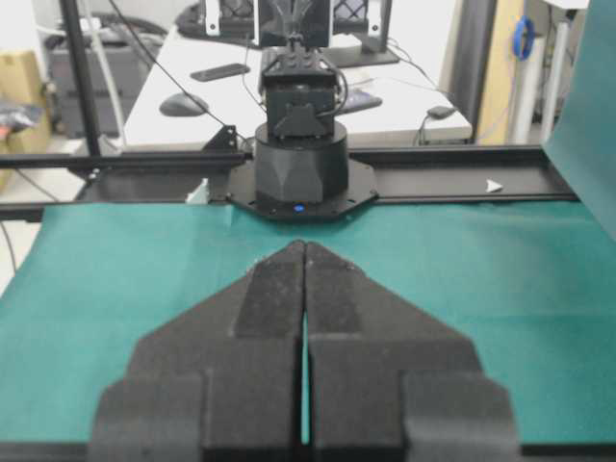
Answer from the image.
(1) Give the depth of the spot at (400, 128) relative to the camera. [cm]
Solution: About 107.6 centimetres
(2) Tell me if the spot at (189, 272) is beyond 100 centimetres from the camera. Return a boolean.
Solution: False
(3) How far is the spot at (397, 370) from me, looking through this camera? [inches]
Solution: About 3.4 inches
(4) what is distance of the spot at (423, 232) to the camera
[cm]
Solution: About 76.1 centimetres
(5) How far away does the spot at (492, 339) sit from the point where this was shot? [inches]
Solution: About 23.1 inches
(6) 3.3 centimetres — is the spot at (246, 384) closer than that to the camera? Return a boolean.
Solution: False
